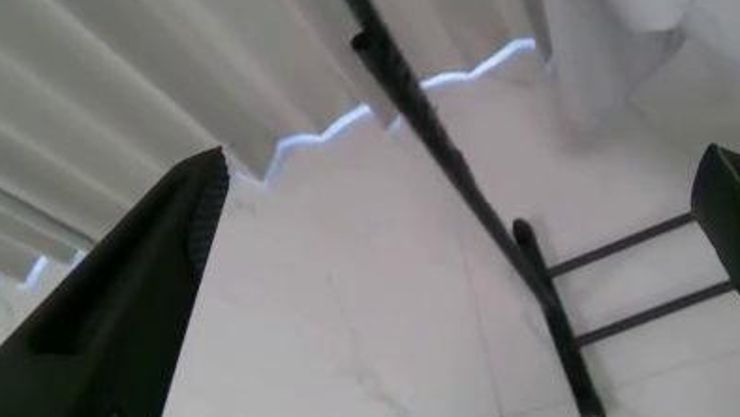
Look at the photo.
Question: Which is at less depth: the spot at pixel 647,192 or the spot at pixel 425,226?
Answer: the spot at pixel 647,192

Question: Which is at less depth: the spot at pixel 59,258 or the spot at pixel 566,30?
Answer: the spot at pixel 566,30

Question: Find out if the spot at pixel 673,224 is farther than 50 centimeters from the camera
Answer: yes

